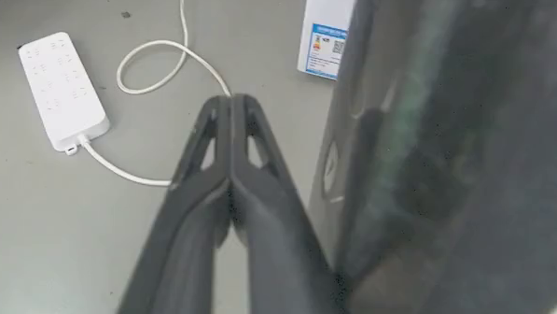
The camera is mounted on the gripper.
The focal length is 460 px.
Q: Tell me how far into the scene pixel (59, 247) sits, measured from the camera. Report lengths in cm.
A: 62.1cm
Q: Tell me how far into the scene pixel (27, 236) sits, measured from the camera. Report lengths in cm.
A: 62.5cm
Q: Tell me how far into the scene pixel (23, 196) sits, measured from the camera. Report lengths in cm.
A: 65.5cm
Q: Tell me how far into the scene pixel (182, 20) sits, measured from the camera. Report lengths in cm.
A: 86.0cm
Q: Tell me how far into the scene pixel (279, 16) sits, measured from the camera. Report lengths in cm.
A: 86.9cm
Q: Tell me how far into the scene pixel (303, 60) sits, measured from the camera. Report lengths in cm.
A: 73.5cm
